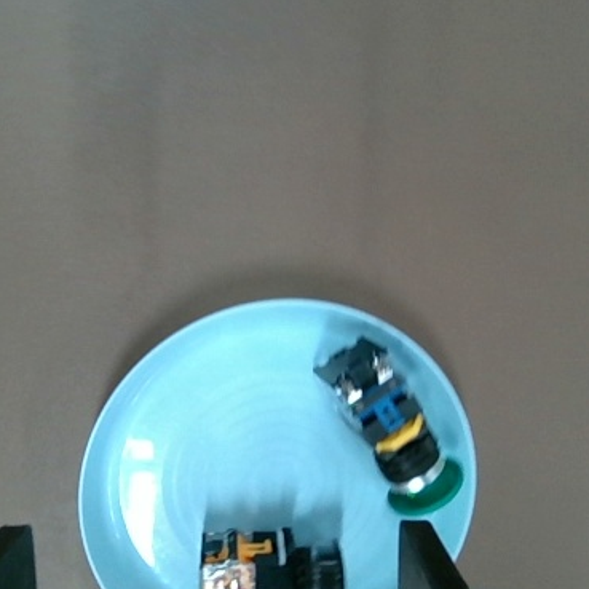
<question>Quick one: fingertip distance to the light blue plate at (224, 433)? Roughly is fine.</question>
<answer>13 cm.</answer>
